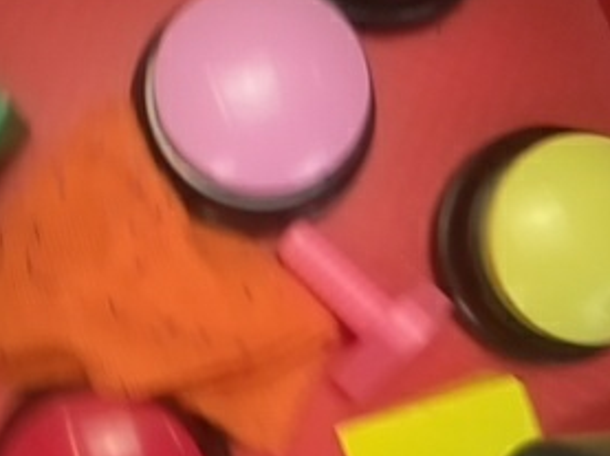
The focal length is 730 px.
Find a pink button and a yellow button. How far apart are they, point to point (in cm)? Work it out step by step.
Pink button: pixel (260, 93), depth ~ 23.0 cm
Yellow button: pixel (584, 239), depth ~ 23.6 cm
Gap in the image plane ~ 11.6 cm
Depth gap = 23.6 - 23.0 = 0.6 cm
Total distance = sqrt(gap in the image plane**2 + depth gap**2) = sqrt(11.6**2 + 0.6**2) = 11.6 cm
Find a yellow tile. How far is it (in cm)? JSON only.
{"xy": [437, 439], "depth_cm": 25.2}
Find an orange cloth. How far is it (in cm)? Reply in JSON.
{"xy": [117, 289], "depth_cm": 23.1}
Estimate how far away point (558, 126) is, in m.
0.27
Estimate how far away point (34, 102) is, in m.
0.26
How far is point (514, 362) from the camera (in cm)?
26.4
